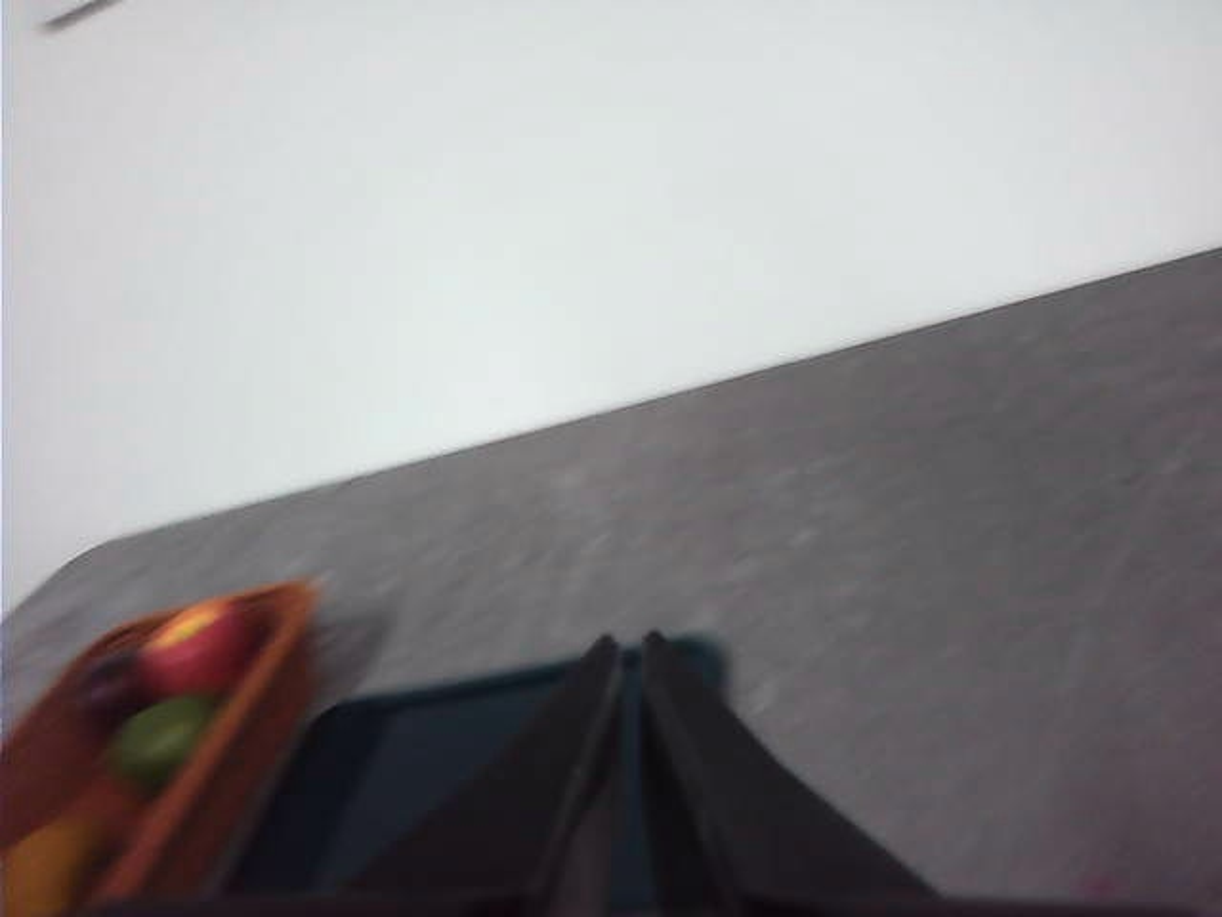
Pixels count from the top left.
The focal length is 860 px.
Teleop here, how wide is the red apple at (197, 654) so I can set the jaws? Tell me briefly.

The estimated width of the red apple at (197, 654) is 72 mm.

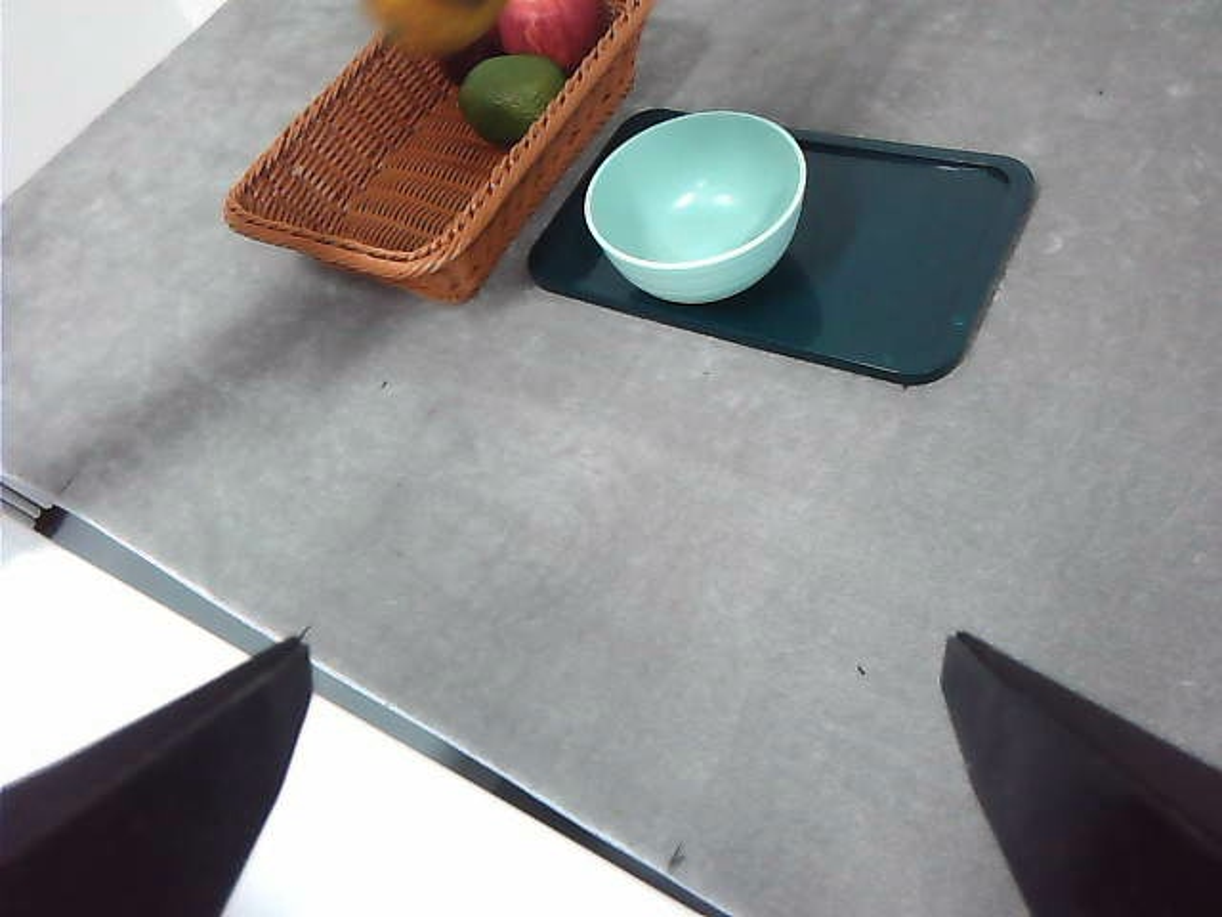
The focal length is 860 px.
Teleop here, how wide is the bowl so I can set the jaws? Tell me briefly.

The estimated width of the bowl is 120 mm.

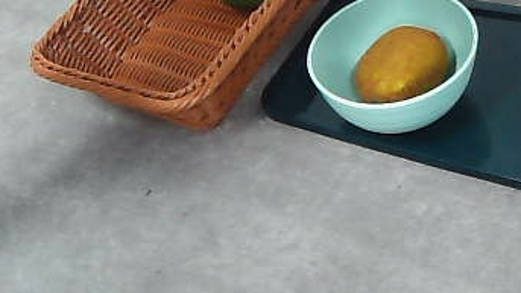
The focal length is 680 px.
Teleop here, how wide is the mint-teal bowl so I can set the jaws? Tell me briefly.

The estimated width of the mint-teal bowl is 119 mm.

